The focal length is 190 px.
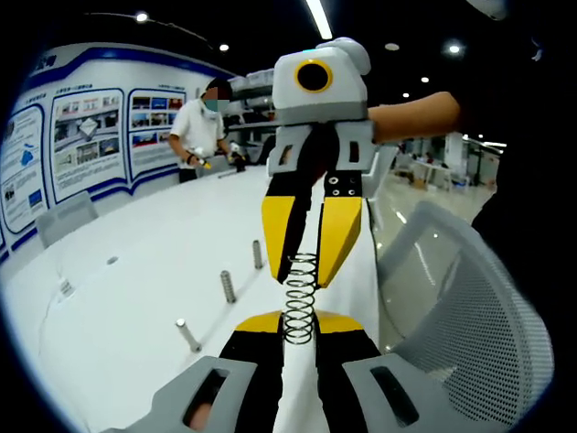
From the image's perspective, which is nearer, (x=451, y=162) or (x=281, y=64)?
(x=281, y=64)

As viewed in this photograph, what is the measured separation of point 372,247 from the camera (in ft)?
1.390

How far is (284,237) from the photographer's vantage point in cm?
9.9

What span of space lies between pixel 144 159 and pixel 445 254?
2617 millimetres

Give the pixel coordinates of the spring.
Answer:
(299, 298)

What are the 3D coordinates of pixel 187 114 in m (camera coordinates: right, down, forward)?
(-0.699, -0.704, 1.079)

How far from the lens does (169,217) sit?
613mm

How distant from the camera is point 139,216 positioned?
2.060ft

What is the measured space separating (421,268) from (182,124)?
55.96 inches

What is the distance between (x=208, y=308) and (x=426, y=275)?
345 millimetres

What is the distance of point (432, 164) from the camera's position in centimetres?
431.5

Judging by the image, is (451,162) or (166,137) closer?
(166,137)

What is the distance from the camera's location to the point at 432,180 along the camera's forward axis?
4.188m

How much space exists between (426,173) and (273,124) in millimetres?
4470

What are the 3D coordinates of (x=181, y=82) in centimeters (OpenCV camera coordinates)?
(-151.4, -188.0, 193.3)

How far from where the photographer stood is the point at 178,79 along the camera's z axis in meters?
1.856

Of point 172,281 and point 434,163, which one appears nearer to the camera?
point 172,281

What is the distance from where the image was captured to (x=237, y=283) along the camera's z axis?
319mm
